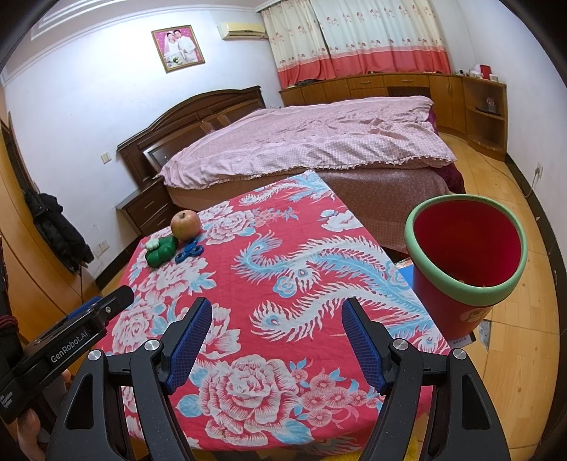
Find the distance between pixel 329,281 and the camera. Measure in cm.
27.3
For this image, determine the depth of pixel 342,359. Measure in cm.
19.1
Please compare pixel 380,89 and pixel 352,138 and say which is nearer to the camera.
pixel 352,138
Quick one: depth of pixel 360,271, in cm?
26.7
